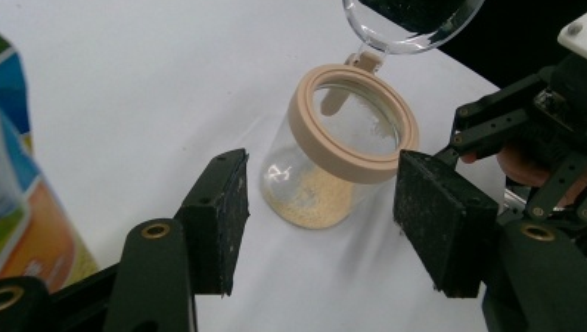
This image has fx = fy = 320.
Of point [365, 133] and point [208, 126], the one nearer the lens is point [365, 133].
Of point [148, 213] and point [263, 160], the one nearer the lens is point [148, 213].
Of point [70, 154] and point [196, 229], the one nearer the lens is point [196, 229].
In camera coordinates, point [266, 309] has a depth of 20 centimetres.
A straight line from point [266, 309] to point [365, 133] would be 13 centimetres long.
